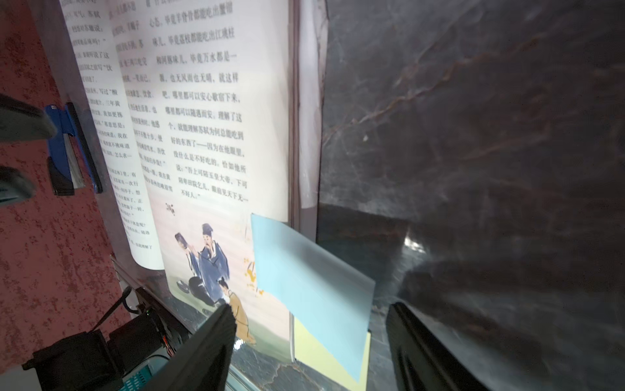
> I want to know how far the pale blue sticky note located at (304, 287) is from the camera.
approximately 12.9 cm
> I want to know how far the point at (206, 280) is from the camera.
approximately 18.5 cm
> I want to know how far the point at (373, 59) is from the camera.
approximately 8.6 cm
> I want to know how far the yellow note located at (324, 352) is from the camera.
approximately 14.5 cm
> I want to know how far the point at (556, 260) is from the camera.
approximately 7.0 cm
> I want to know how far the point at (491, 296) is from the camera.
approximately 8.3 cm
